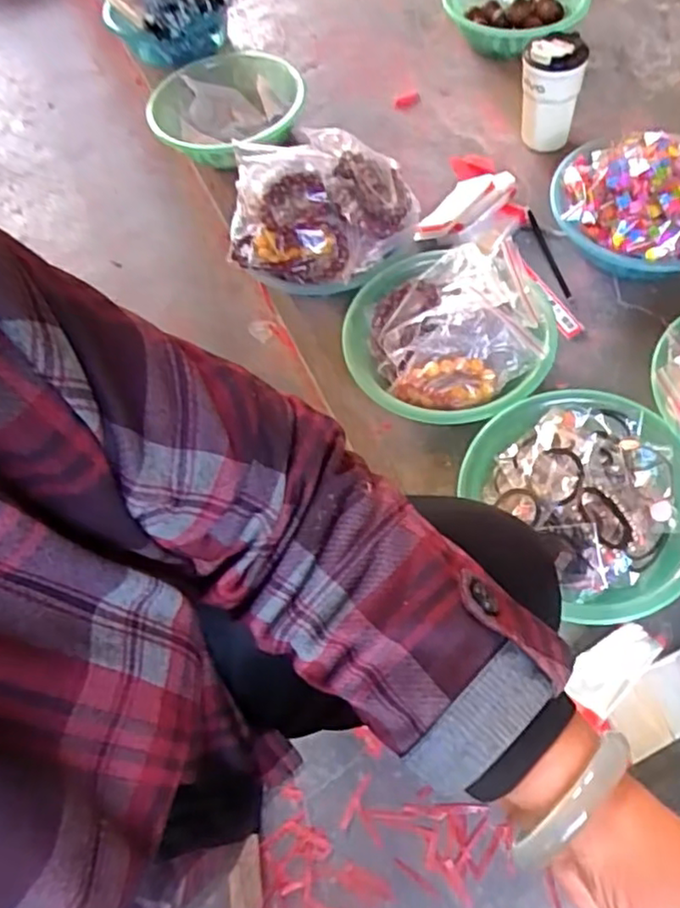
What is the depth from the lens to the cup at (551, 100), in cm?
90.9
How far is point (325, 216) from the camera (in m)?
0.774
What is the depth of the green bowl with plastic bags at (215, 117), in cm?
105.3
